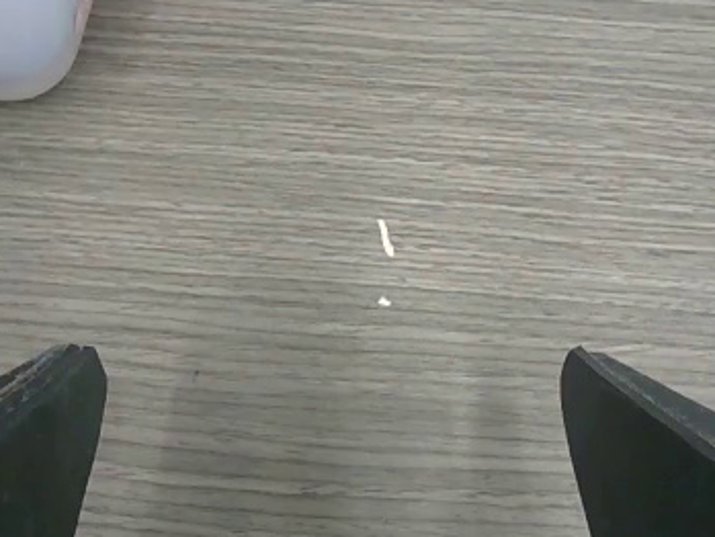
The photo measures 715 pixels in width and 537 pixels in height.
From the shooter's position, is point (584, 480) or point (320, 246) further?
point (320, 246)

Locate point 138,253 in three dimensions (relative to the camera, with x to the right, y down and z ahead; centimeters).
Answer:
(-5.6, -0.4, 20.6)

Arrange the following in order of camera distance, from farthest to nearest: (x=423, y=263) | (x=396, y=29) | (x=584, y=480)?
(x=396, y=29)
(x=423, y=263)
(x=584, y=480)

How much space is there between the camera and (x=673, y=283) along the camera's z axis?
0.206m

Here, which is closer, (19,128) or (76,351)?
(76,351)

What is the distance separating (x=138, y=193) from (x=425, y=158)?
7.7cm

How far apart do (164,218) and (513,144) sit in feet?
0.315

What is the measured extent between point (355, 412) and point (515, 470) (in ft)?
0.129

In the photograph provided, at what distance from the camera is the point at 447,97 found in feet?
0.744

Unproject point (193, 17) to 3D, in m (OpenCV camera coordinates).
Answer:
(-0.048, -0.074, 0.236)

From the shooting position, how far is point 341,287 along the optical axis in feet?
0.667

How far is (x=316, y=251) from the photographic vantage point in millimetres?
207

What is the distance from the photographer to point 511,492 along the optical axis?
18.5cm

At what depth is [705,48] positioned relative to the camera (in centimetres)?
23.6

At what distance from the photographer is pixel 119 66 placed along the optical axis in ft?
0.749

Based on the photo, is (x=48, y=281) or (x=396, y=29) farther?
(x=396, y=29)

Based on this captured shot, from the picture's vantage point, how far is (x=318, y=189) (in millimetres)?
214

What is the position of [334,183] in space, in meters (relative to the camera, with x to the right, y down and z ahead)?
(-0.006, -0.023, 0.215)

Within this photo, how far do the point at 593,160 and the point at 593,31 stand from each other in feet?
0.145

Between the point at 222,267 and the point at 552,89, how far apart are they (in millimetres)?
106

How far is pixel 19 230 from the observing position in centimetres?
20.7

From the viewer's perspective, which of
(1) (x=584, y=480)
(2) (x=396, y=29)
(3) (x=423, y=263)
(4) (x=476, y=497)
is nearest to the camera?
(1) (x=584, y=480)

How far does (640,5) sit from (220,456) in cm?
17.8
